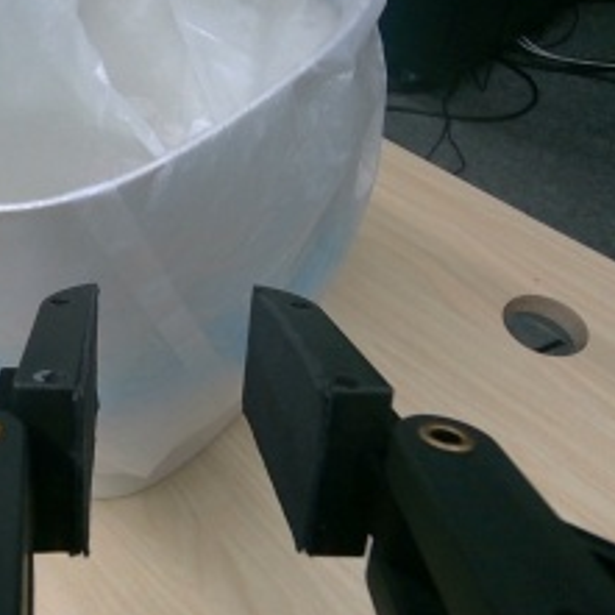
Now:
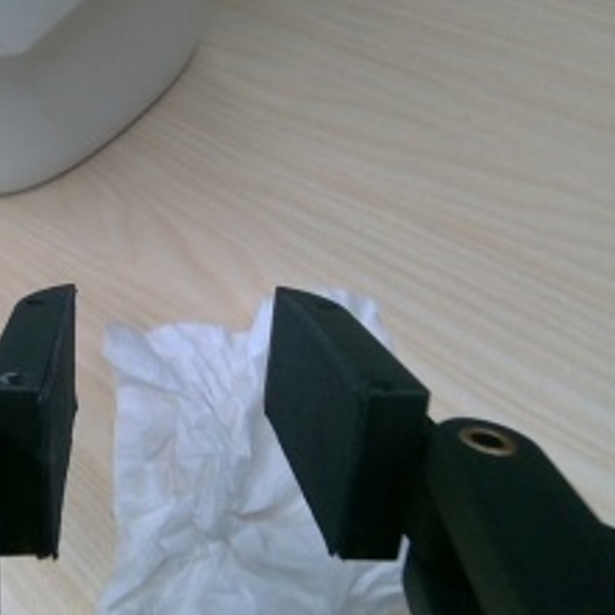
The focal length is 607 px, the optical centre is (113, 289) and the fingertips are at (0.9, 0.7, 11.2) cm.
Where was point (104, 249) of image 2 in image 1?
[177, 571]
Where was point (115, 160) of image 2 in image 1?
[193, 478]
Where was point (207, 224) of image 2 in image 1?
[261, 563]
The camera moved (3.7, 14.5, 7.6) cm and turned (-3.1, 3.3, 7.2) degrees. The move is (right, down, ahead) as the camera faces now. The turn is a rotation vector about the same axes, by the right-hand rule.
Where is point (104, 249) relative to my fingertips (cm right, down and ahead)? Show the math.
In image 1: (177, 571)
Lens distortion: small
Corrected for the turn = (177, 571) rotated by (3.1, -3.3, -7.2) degrees = (173, 523)
Disparity in y = 523 − 249 = 274 px
Pixels from centre = 523 − 289 = 234 px
Depth = (focal length × move down − pixels from centre × move ahead) / disparity = (607 × 14.5 − 234 × 7.6) / 274 = (8801.5 − 1778.4) / 274 = 7023.1 / 274 = 25.6 cm
Right of the camera = (x − centre x) × depth / focal length = (104 − 113) × 25.6 / 607 = -0.4 cm
Down from the camera = (y − centre y) × depth / focal length = (249 − 289) × 25.6 / 607 = -1.7 cm
From the fingertips = (right, down, depth) − fingertips = (-0.4, -1.7, 25.6) − (0.9, 0.7, 11.2) = (-1.3, -2.4, 14.4) cm
Between the fingers? no
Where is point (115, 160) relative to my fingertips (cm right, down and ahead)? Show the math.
In image 1: (193, 478)
Lens distortion: small
Corrected for the turn = (193, 478) rotated by (3.1, -3.3, -7.2) degrees = (177, 432)
Disparity in y = 432 − 160 = 272 px
Pixels from centre = 432 − 289 = 143 px
Depth = (focal length × move down − pixels from centre × move ahead) / disparity = (607 × 14.5 − 143 × 7.6) / 272 = (8801.5 − 1086.8) / 272 = 7714.7 / 272 = 28.4 cm
Right of the camera = (x − centre x) × depth / focal length = (115 − 113) × 28.4 / 607 = 0.1 cm
Down from the camera = (y − centre y) × depth / focal length = (160 − 289) × 28.4 / 607 = -6.0 cm
From the fingertips = (right, down, depth) − fingertips = (0.1, -6.0, 28.4) − (0.9, 0.7, 11.2) = (-0.8, -6.7, 17.2) cm
Between the fingers? no
